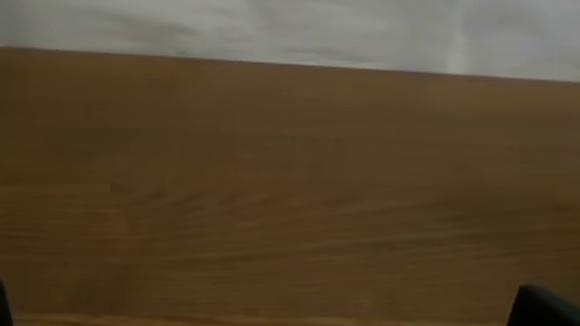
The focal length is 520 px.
how much further back is the surface at (x=31, y=143) compared to the surface at (x=160, y=272)
A rough figure will do. Spell it out.
ten centimetres
Identify whichever of the surface at (x=176, y=198) and the surface at (x=401, y=79) lies farther from the camera.
the surface at (x=401, y=79)
Taking depth into account, what's the distance between the surface at (x=200, y=96) and the surface at (x=401, y=79)? A rough figure will do. Spell it out.
twenty-six centimetres
Is the surface at (x=200, y=96) nearer to the camera than the surface at (x=163, y=250), or the other way round?
the surface at (x=163, y=250)
Give the depth of the surface at (x=7, y=45) relative to the camera. A rough figure will do. Spell it out.
sixty-one centimetres
Find the distance between the surface at (x=160, y=272) and the surface at (x=7, y=45). A rough figure will do. Spell it out.
forty-four centimetres
